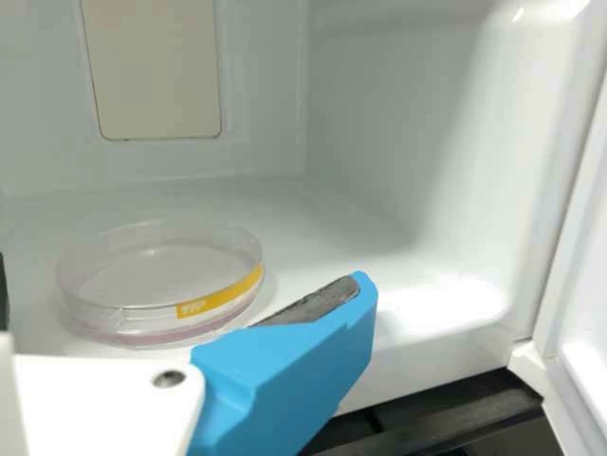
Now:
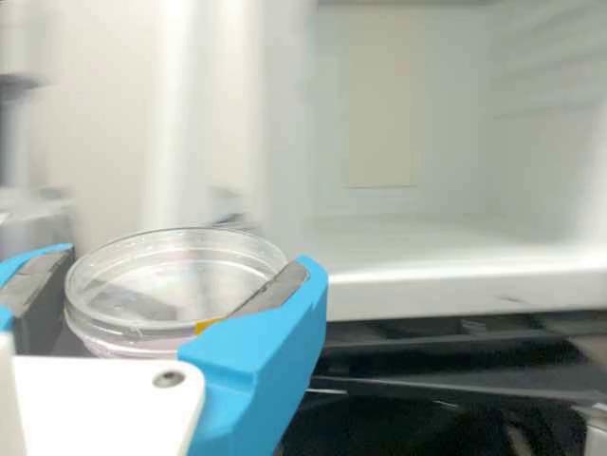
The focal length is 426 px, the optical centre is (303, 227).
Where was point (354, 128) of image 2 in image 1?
[118, 49]
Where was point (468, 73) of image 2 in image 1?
out of view
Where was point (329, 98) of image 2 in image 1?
out of view
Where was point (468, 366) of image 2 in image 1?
out of view
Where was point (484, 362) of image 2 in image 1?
out of view
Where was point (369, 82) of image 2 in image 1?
out of view
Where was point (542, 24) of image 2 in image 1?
out of view
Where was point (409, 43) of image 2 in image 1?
out of view
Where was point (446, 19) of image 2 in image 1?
out of view
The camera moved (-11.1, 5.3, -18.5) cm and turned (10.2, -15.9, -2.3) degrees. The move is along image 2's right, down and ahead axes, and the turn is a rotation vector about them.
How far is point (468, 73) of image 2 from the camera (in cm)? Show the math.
Same point in image 1: out of view, so can't triangulate
Depth by eye ≈ 56.3 cm
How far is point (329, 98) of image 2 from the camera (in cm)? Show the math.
Same point in image 1: out of view, so can't triangulate
Depth by eye ≈ 58.1 cm
